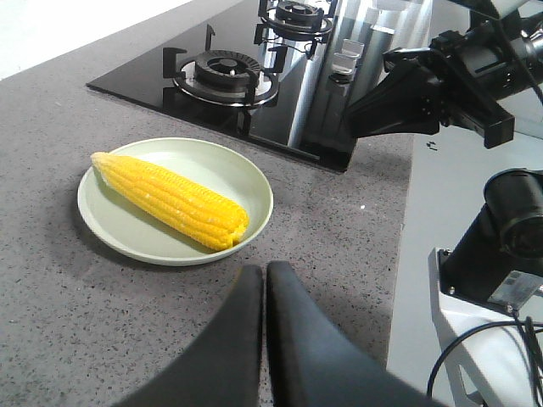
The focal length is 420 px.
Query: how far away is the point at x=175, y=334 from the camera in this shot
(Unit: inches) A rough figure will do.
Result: ~13 in.
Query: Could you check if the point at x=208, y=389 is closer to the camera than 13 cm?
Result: Yes.
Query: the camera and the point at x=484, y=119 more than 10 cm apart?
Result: Yes.
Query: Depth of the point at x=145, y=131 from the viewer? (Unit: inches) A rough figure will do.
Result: ~21 in.
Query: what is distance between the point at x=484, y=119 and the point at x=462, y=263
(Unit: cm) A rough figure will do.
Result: ~15 cm.
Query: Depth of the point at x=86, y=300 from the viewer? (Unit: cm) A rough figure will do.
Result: ~33 cm.
